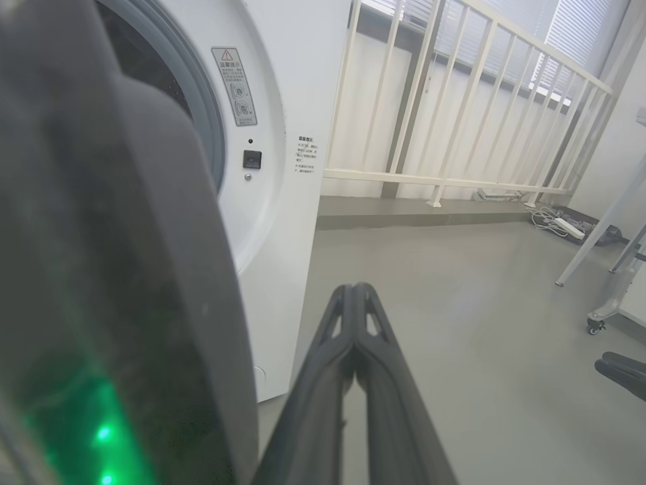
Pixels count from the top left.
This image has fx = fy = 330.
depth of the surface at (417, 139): 1.38 m
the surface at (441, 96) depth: 1.29 m
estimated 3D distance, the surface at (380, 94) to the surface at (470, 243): 0.70 m
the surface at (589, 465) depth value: 0.55 m
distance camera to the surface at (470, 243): 1.33 m
